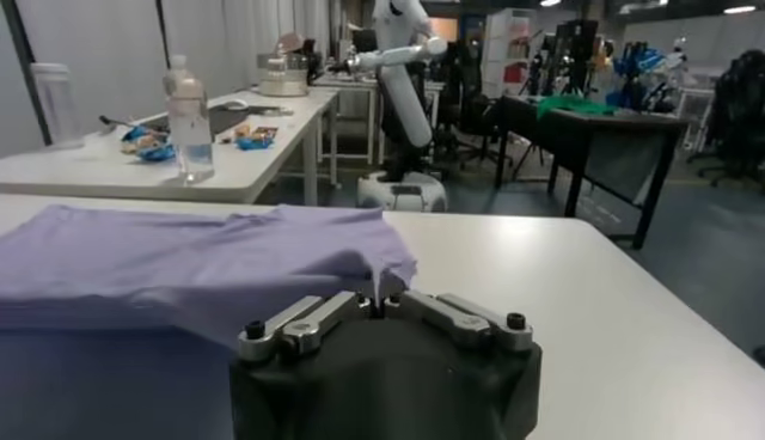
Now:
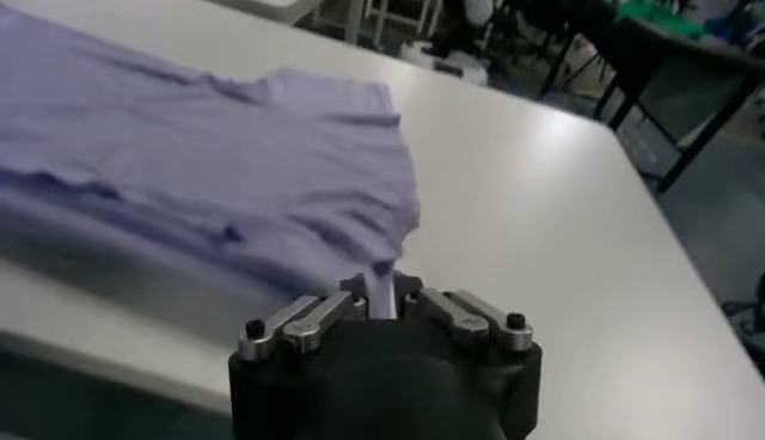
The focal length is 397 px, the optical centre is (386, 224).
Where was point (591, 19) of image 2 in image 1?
[516, 118]
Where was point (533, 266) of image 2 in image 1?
[586, 411]
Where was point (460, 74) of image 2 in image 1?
[419, 191]
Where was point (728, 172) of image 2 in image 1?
[688, 214]
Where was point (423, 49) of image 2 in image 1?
[379, 178]
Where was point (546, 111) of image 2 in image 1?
[521, 221]
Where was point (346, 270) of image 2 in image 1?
out of view
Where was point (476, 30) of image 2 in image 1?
[421, 150]
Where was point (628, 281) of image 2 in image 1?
[691, 397]
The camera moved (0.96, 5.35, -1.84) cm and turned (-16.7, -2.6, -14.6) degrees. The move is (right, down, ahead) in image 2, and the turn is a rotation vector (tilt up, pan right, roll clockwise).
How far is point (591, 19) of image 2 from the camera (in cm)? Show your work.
Same point in image 1: (516, 118)
Lens distortion: small
Corrected for the turn = (516, 118) rotated by (16.7, 2.6, 14.6) degrees = (595, 24)
Parallax in y = 24 - 19 = 5 px, too small to triangulate
Depth by eye ≈ 246.3 cm
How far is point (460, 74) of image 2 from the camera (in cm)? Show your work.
Same point in image 1: (419, 191)
Lens distortion: small
Corrected for the turn = (419, 191) rotated by (16.7, 2.6, 14.6) degrees = (463, 82)
Parallax in y = 82 - 74 = 8 px, too small to triangulate
Depth by eye ≈ 227.1 cm
